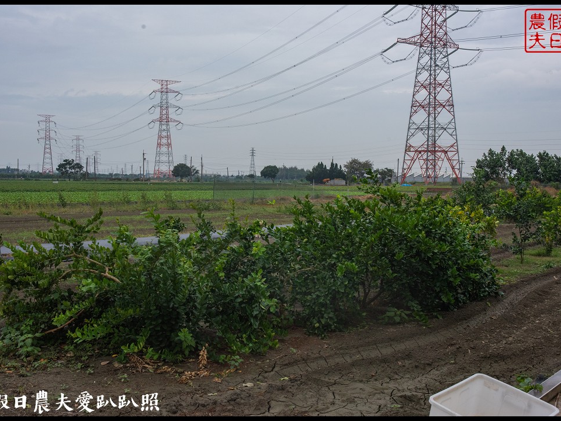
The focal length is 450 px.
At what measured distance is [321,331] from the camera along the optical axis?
505 cm

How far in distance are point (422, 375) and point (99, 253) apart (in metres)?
3.55

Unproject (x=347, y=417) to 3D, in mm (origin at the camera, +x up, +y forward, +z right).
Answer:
(-1520, 3350, 497)

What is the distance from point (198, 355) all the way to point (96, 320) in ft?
3.73

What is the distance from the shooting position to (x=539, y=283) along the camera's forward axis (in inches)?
294

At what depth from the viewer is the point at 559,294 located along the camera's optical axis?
6.87 meters

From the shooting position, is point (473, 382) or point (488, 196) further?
point (488, 196)

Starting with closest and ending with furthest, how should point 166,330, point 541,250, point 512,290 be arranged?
point 166,330 → point 512,290 → point 541,250

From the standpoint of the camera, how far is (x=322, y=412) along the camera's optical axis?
3443 millimetres

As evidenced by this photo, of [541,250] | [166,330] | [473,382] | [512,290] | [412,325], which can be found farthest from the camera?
[541,250]

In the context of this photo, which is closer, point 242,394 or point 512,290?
point 242,394

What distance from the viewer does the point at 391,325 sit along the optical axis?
212 inches

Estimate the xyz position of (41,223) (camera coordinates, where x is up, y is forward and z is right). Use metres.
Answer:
(-0.48, 16.64, -8.77)

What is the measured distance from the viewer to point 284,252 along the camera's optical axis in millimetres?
5363

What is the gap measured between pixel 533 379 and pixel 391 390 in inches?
54.4

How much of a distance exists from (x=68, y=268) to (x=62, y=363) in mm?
1151

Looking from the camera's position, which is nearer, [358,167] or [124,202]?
[124,202]

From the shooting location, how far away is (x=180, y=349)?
436cm

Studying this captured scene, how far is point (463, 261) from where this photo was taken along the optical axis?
582 cm

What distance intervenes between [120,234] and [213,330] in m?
1.48

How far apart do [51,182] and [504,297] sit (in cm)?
6227

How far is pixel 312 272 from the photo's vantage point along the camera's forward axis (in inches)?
212

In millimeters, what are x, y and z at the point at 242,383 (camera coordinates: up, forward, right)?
(-1498, 3930, -326)
